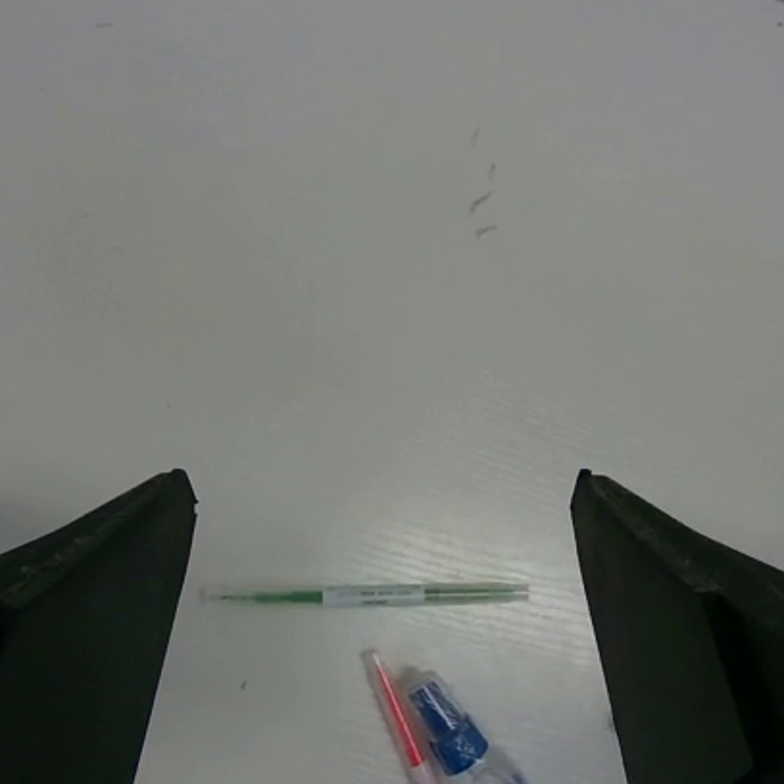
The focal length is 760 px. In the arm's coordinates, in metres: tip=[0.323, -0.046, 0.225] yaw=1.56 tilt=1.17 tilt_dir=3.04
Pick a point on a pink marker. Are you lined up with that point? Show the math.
Pink marker: at (392, 708)
Where the gripper would land, going straight down: (299, 564)
Gap right in the image ≈ 0.044 m
Gap up in the image ≈ -0.064 m
Image right, in the arm's axes = (cos(yaw), sin(yaw)) = (cos(1.56), sin(1.56)) = (0.011, 1.000)
Image up, in the arm's axes = (-sin(yaw), cos(yaw)) = (-1.000, 0.011)
Move = gap right × image right + gap up × image up = 0.044 × (0.011, 1.000) + (-0.064) × (-1.000, 0.011) = (0.064, 0.043) m
New position = tip + move = (0.323, -0.046) + (0.064, 0.043) = (0.387, -0.003) m
Distance to move = √(0.064² + 0.043²) = 0.077 m
Lined up (within 0.02 m)? 0.077 ≥ 0.02, so no
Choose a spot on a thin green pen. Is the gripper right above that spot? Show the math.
Thin green pen: at (442, 592)
Where the gripper would land, going straight down: (299, 564)
Gap right in the image ≈ 0.068 m
Gap up in the image ≈ -0.012 m
Image right, in the arm's axes = (cos(yaw), sin(yaw)) = (cos(1.56), sin(1.56)) = (0.011, 1.000)
Image up, in the arm's axes = (-sin(yaw), cos(yaw)) = (-1.000, 0.011)
Move = gap right × image right + gap up × image up = 0.068 × (0.011, 1.000) + (-0.012) × (-1.000, 0.011) = (0.013, 0.068) m
New position = tip + move = (0.323, -0.046) + (0.013, 0.068) = (0.336, 0.022) m
Distance to move = √(0.013² + 0.068²) = 0.069 m
Lined up (within 0.02 m)? 0.069 ≥ 0.02, so no
